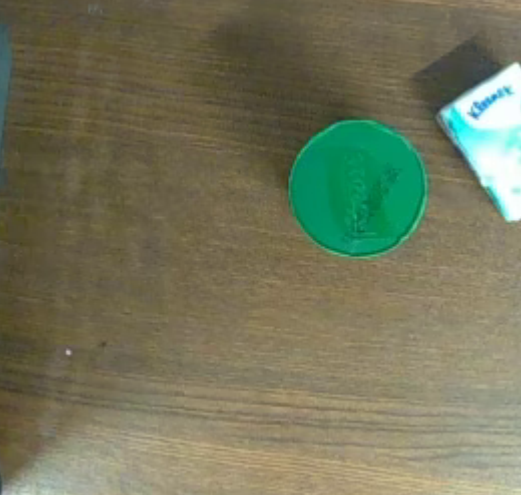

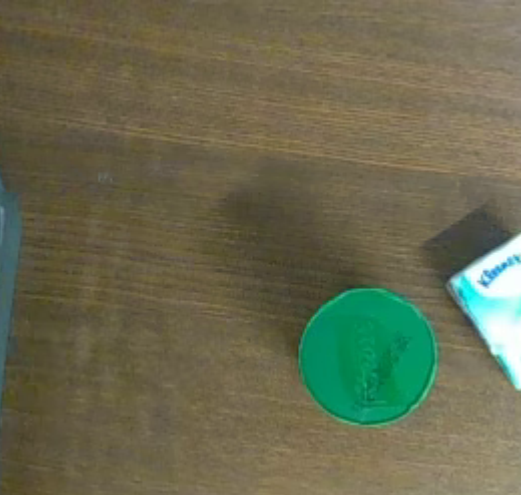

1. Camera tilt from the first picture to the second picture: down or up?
Up
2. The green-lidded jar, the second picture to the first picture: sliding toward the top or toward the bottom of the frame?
Toward the top
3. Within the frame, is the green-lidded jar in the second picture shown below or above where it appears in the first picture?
Below
